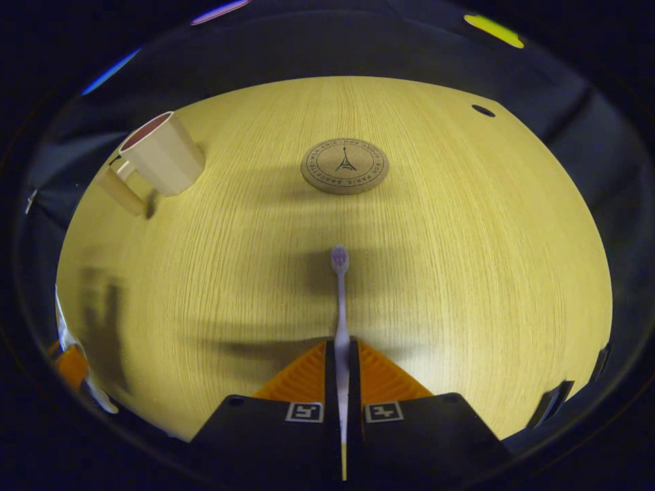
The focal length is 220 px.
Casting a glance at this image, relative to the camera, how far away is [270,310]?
0.526ft

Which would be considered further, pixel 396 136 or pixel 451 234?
pixel 396 136

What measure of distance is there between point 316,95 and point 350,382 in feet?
1.476

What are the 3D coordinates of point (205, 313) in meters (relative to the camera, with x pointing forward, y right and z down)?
(0.161, -0.106, 0.065)

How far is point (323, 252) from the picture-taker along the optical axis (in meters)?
0.178

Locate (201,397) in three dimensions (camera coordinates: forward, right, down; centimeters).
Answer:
(12.6, -11.6, 15.4)

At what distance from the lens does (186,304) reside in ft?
0.540

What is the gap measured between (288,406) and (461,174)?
281 millimetres

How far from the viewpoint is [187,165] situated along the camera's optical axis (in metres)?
0.204

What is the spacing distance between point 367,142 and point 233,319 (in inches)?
10.12

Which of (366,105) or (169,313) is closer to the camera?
(169,313)

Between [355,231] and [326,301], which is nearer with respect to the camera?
[326,301]

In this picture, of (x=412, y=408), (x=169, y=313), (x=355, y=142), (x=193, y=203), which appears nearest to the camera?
(x=412, y=408)

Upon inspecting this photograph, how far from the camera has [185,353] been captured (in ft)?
0.476

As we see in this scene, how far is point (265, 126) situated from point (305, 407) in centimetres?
34.9

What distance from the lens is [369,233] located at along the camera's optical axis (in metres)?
0.183

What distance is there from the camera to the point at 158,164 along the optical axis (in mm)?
168

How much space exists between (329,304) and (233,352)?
0.302 feet

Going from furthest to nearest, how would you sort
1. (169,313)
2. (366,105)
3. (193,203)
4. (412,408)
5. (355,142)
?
(366,105)
(355,142)
(193,203)
(169,313)
(412,408)

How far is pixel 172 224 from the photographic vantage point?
0.665ft

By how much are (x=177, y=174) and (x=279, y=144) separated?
131 mm

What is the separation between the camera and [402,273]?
6.54 inches

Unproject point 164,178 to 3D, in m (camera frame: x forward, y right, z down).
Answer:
(0.190, -0.187, -0.089)
